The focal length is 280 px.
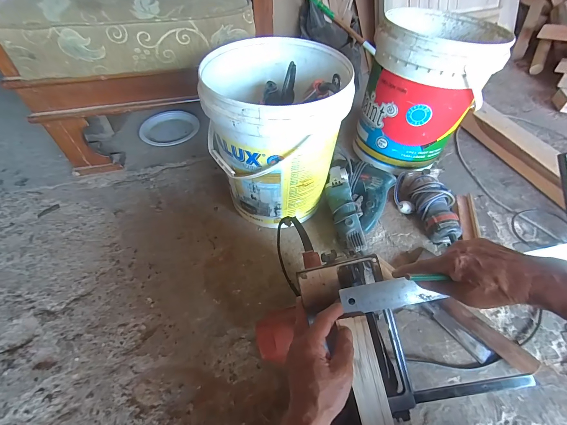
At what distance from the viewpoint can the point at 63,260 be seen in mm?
696

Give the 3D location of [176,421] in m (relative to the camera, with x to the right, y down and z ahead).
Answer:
(-0.191, 0.374, 0.496)

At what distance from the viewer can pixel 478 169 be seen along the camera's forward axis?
0.884 m

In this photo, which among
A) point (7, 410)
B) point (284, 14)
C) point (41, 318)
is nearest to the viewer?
point (7, 410)

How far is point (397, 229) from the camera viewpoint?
0.750 metres

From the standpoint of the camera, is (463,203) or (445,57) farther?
(463,203)

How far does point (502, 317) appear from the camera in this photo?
60.9 centimetres

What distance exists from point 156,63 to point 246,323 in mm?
644

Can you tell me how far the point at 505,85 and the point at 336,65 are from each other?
3.669ft

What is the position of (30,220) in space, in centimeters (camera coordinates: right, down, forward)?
(-70.1, 2.1, 77.0)

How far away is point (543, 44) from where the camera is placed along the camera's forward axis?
129.6cm

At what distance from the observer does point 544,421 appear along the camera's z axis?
0.488m

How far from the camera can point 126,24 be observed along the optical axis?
60.1 cm

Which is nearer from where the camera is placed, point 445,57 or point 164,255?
point 445,57

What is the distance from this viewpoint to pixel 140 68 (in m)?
0.672

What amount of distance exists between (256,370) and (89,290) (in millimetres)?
428

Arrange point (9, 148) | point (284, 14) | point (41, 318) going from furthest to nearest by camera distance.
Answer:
point (284, 14)
point (9, 148)
point (41, 318)

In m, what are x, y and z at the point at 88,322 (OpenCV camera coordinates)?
(-0.421, 0.237, 0.599)

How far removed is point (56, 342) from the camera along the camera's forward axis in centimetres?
57.4

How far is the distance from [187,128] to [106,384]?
2.711 ft

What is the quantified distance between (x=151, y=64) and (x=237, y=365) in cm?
70.8

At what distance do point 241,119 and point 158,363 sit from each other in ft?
1.640

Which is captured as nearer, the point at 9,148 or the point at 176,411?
the point at 176,411
